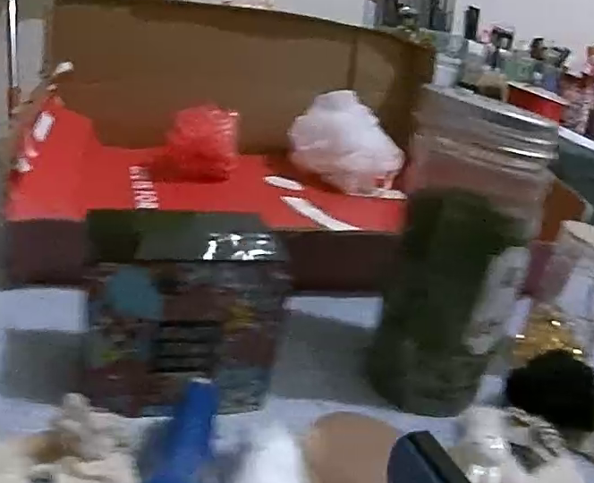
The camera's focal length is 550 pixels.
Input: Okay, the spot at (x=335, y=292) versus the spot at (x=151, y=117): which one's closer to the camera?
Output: The spot at (x=335, y=292) is the nearer one.
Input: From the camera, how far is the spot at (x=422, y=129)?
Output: Maybe 20.7 cm.
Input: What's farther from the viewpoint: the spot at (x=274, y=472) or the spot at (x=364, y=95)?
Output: The more distant is the spot at (x=364, y=95).
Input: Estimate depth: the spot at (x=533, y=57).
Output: About 154.9 cm.
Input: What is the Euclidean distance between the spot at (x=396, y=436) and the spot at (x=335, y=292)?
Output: The distance is about 11.8 cm.
